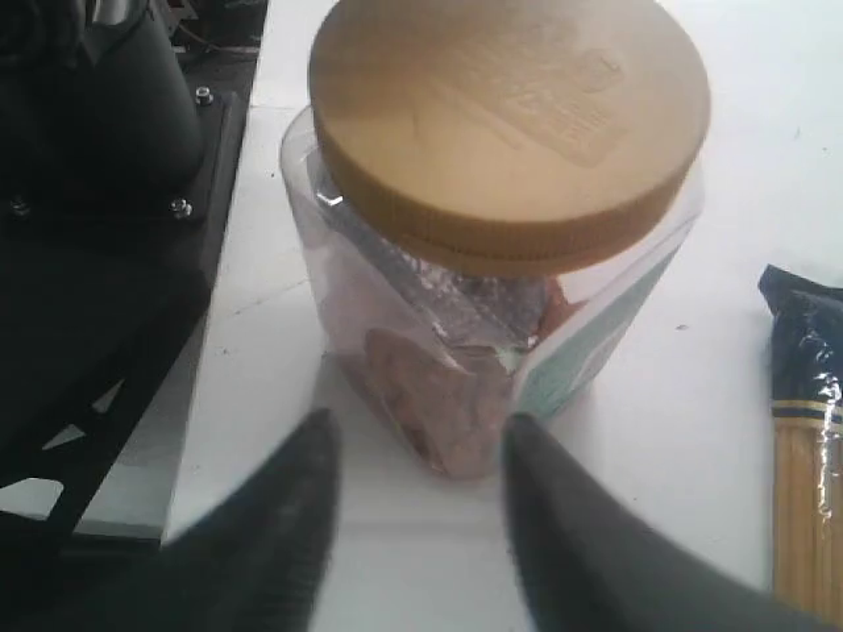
For someone standing across from the camera and looking straight back at it, is the spaghetti packet seen at (x=806, y=436) to the right or left of the wide tan lid seen at (x=507, y=111)?
Answer:
Left
Applying a synthetic depth-of-field filter focused right near the lens, which would lose more detail, the spaghetti packet seen at (x=806, y=436) or the wide tan lid seen at (x=507, y=111)?
Answer:
The spaghetti packet
If the camera focused exactly on the wide tan lid seen at (x=507, y=111), would the spaghetti packet seen at (x=806, y=436) be blurred because it lies behind the focus or in front of the focus?
Answer:
Behind the focus
Which side should I shove the spaghetti packet seen at (x=806, y=436) from, right or left, so it slides out of the frame across the more distant side edge?
Answer:
Right
